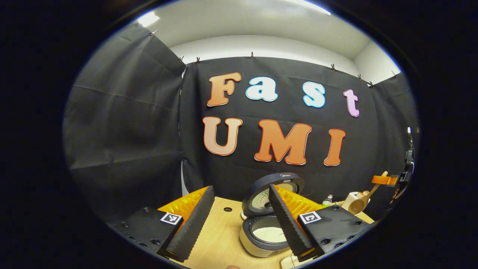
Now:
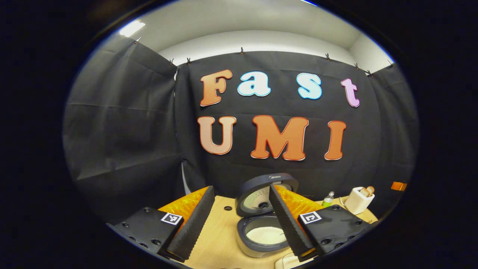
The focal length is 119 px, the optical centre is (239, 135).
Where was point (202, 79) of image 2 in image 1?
[211, 79]
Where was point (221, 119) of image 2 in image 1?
[227, 120]
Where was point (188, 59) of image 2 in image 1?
[197, 59]
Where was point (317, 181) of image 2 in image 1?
[315, 185]
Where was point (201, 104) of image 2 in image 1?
[208, 104]
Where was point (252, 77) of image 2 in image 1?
[260, 82]
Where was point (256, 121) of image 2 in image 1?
[262, 125]
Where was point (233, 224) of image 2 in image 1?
[235, 224]
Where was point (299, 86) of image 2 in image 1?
[305, 94]
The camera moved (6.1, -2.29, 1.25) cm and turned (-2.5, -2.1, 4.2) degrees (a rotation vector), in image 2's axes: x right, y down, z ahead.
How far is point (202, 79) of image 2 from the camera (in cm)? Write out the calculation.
In image 1: (211, 79)
Lens distortion: too large to triangulate
Depth ≈ 86.8 cm
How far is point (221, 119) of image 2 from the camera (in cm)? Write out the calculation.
In image 1: (227, 120)
Lens distortion: small
Corrected for the turn = (227, 120) rotated by (2.5, 2.1, -4.2) degrees = (230, 116)
Shift in x = 230 - 221 = 9 px, too small to triangulate
Depth ≈ 83.4 cm
